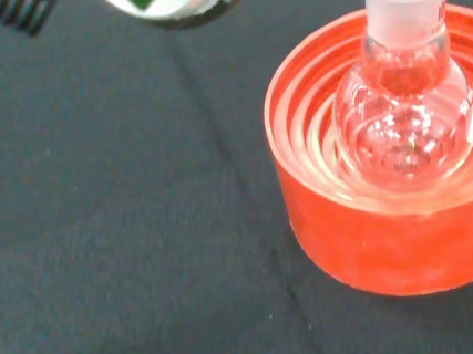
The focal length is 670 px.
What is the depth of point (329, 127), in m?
0.24
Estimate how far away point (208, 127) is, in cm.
29.6
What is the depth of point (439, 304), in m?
0.23
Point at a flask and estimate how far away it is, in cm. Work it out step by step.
Location: (405, 105)
Edges: (338, 86), (469, 86)
Apparent span = 469 - 338 = 131 px
Physical span ≈ 4.2 cm
Depth = focal length × physical span / apparent span = 670 × 4.2 / 131 = 21.5 cm
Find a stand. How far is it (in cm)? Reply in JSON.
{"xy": [410, 225], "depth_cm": 20.1}
